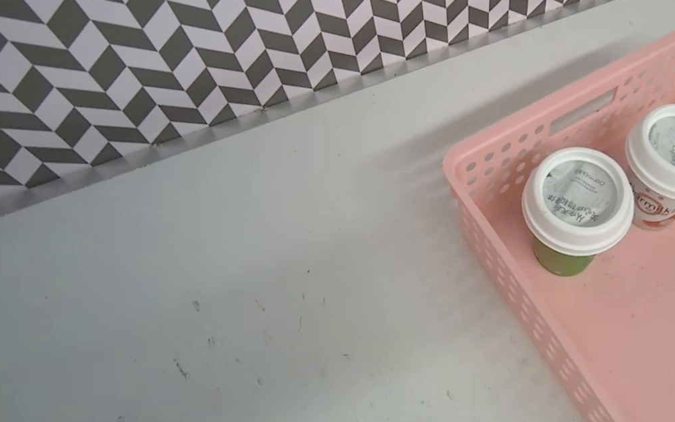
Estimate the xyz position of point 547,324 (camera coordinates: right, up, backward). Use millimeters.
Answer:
(114, -59, -231)

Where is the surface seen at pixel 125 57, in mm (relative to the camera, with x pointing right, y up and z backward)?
(-159, 116, -421)

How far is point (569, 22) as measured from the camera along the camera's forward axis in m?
0.446

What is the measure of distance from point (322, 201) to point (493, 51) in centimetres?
23.5

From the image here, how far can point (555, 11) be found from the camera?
1.569 feet

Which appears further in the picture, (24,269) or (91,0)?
(24,269)

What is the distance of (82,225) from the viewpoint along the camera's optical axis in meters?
0.447

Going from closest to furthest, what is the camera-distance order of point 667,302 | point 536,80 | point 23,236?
point 667,302 → point 536,80 → point 23,236

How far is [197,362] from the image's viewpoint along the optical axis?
14.21 inches

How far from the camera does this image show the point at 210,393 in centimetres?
34.8

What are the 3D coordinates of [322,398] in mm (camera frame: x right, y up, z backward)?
(-6, -118, -325)

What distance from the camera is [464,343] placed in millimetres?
315

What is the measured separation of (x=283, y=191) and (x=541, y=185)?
225 millimetres

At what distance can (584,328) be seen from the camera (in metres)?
0.295

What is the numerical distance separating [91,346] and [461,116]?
0.332m

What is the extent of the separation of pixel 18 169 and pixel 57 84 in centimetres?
9.2

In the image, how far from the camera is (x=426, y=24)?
460mm

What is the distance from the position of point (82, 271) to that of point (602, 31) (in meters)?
0.524

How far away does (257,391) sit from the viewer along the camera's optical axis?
339mm

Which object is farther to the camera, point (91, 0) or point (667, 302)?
point (91, 0)

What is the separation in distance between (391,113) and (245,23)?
5.63 inches

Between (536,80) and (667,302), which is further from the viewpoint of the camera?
(536,80)

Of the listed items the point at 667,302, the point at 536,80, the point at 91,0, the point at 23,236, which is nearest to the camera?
the point at 667,302
